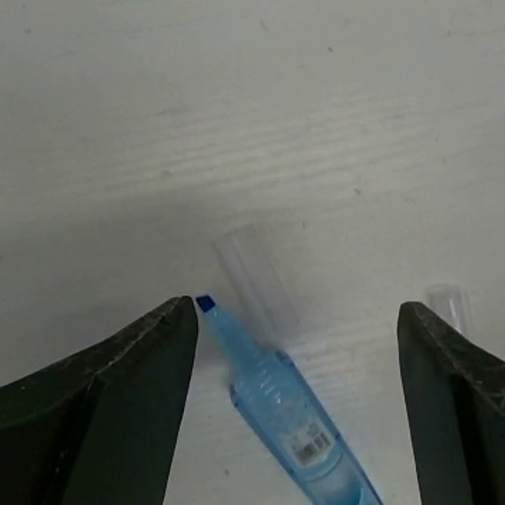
- For the barcode label, what's the left/right correction for the gripper? (in metres) Positive means right.
= 0.004
